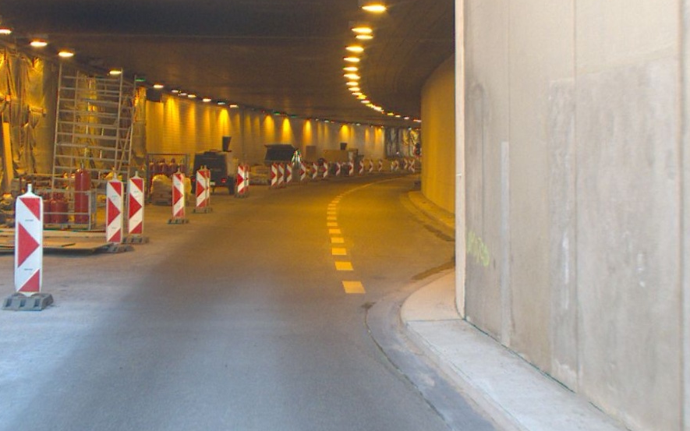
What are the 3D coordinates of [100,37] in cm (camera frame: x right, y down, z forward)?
(-626, -434, 3178)

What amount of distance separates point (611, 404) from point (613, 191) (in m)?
1.26

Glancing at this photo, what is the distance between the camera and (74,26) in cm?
2901

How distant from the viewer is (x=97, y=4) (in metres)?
25.4

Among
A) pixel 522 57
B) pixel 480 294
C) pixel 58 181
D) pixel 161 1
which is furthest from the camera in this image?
pixel 58 181

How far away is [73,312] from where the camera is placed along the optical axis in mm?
13393

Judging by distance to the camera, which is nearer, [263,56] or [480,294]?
[480,294]

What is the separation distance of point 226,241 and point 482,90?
517 inches

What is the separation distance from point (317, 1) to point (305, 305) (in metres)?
10.9

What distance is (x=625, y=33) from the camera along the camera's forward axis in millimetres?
7495

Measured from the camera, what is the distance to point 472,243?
1230 cm

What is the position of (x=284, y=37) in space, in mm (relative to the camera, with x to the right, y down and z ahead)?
(-1520, -4264, 31439)

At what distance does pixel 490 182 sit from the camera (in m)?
11.4

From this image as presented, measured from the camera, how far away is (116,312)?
1337 cm

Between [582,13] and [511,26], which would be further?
[511,26]

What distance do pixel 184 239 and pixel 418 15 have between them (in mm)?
6588

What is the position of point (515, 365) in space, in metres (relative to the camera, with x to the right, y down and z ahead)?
(1.29, 1.09, 9.76)

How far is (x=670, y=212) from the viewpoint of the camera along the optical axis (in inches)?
267

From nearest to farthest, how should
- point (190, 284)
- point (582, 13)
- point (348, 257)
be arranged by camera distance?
point (582, 13) < point (190, 284) < point (348, 257)

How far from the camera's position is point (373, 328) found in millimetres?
12623

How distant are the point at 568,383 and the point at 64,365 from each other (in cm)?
387

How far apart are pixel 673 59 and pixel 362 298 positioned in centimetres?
880

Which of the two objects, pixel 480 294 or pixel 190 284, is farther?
pixel 190 284
